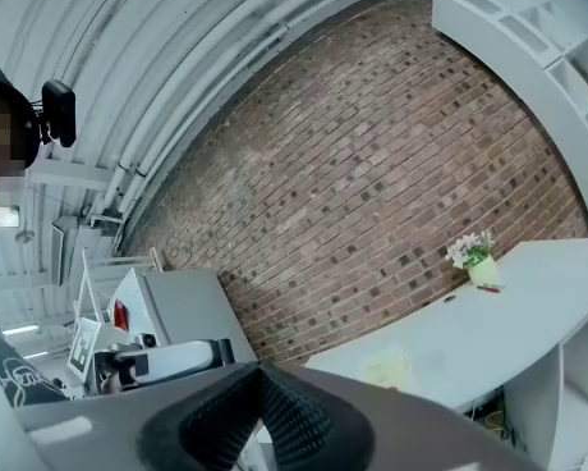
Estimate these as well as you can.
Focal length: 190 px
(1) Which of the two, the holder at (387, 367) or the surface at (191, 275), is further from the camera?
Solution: surface at (191, 275)
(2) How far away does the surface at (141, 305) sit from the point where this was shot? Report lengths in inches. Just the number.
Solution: 24.3
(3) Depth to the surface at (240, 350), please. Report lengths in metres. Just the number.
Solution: 0.934
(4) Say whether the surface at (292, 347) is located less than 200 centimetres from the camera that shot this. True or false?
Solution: True.
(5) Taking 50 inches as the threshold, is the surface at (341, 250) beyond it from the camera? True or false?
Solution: False.
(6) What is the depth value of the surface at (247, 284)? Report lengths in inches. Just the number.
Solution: 44.4
